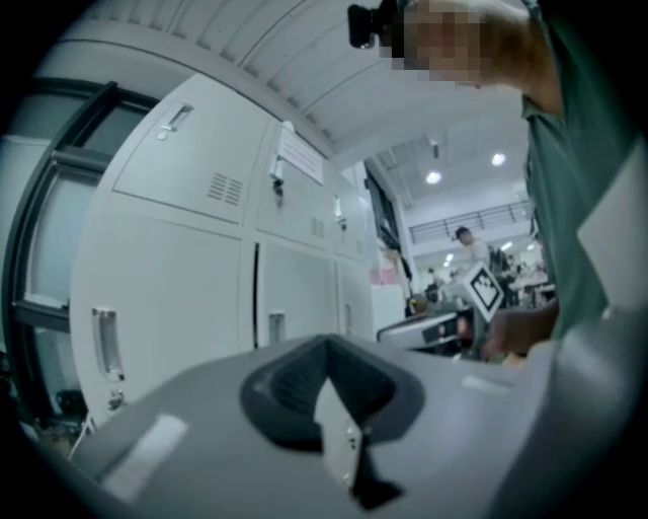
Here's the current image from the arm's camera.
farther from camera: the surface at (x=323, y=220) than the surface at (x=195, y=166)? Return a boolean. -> true
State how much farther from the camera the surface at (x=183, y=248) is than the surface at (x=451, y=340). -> ~1.3 inches
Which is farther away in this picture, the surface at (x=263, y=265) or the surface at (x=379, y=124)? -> the surface at (x=379, y=124)
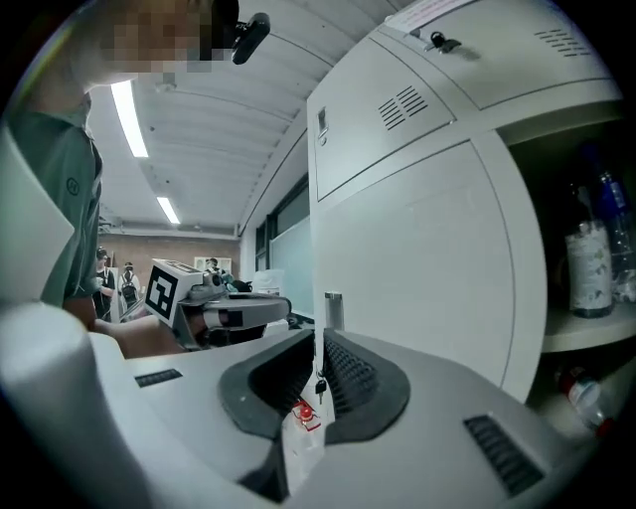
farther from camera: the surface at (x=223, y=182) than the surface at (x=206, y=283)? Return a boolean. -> true
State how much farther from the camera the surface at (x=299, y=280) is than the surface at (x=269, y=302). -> ~70.6 inches
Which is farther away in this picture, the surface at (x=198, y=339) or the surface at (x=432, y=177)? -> the surface at (x=198, y=339)
